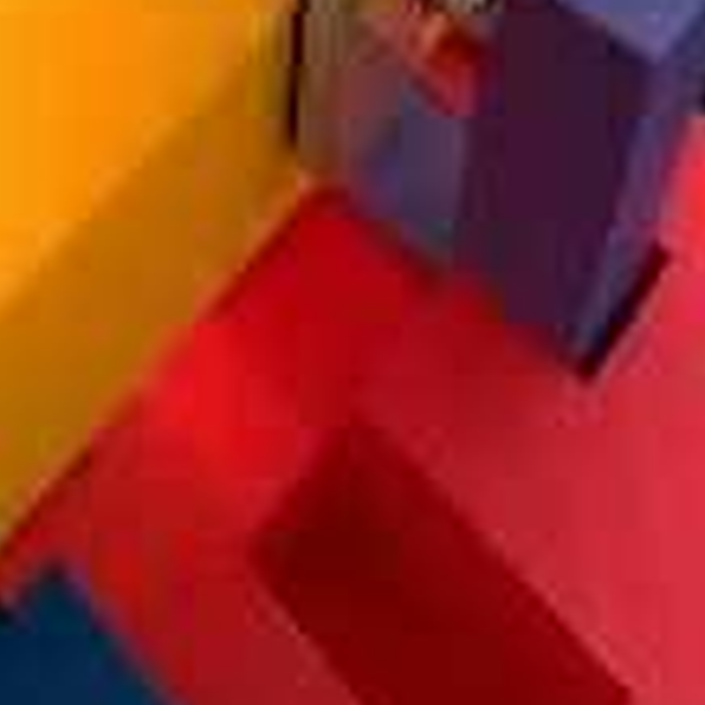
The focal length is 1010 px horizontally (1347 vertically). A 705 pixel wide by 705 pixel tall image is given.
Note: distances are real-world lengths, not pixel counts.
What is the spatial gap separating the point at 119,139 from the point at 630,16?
9.5 cm

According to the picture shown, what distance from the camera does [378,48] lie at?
0.118 meters

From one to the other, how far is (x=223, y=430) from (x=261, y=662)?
0.139ft

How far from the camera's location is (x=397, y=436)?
200mm

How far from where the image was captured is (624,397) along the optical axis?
0.689ft

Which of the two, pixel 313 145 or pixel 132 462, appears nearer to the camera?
pixel 313 145

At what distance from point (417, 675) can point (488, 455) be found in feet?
0.152

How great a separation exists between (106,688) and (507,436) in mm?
103

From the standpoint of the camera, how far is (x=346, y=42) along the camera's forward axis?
0.376 feet

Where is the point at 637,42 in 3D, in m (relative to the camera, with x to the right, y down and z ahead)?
(0.044, -0.037, 0.164)

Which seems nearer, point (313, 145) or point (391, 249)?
point (313, 145)

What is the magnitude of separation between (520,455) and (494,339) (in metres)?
0.020

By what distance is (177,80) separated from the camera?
0.111m

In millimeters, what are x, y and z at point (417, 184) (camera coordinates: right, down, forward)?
(14, -29, 237)

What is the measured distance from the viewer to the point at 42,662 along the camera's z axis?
0.119 meters

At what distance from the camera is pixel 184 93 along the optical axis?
11.0 cm

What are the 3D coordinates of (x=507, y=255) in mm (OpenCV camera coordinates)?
(30, -15, 207)

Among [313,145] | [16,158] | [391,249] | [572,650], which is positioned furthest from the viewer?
[391,249]

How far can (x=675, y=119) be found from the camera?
0.622ft

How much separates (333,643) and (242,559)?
0.034m

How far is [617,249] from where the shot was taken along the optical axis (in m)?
0.197

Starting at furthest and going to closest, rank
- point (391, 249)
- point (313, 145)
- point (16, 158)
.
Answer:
point (391, 249)
point (313, 145)
point (16, 158)

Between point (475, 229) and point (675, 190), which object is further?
point (675, 190)
